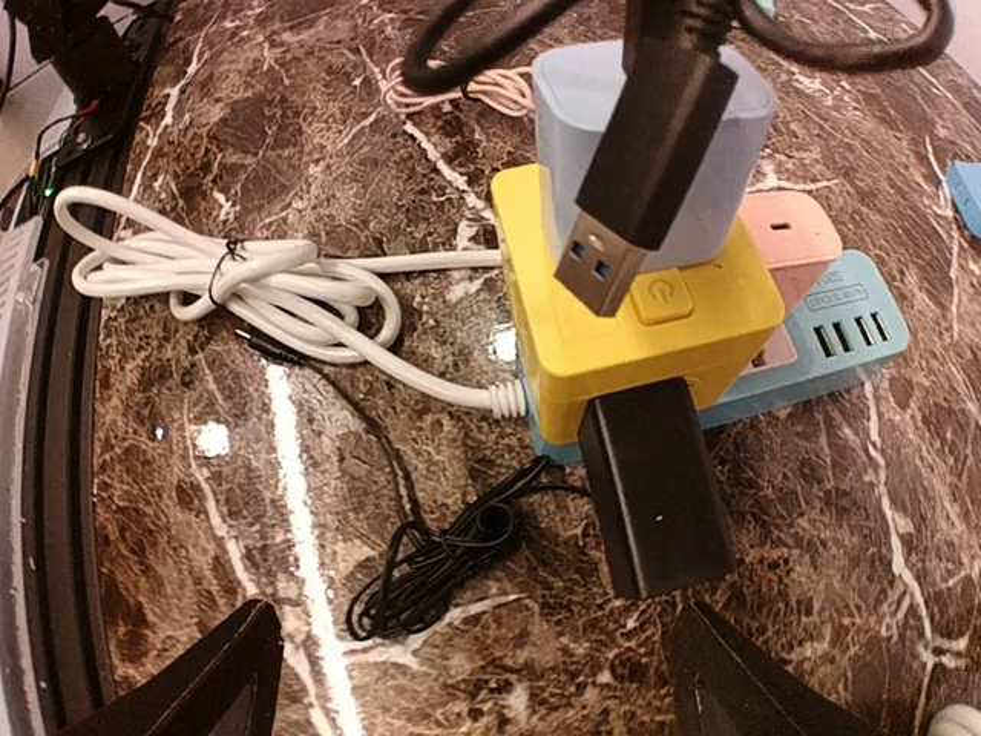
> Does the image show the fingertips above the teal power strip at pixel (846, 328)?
no
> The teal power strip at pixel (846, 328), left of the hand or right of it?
right
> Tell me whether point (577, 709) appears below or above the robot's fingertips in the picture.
below
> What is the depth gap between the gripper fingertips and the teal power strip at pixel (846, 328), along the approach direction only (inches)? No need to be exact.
4
